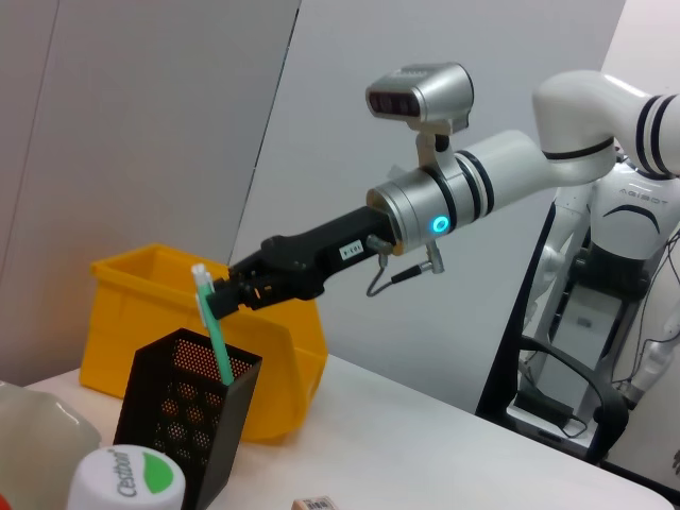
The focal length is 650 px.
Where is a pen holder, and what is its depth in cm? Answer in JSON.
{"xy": [181, 413], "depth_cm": 43.9}
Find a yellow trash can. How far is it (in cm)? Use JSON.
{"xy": [145, 300], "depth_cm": 56.4}
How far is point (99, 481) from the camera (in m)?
0.181
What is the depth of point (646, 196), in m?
2.129
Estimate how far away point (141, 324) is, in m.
0.571
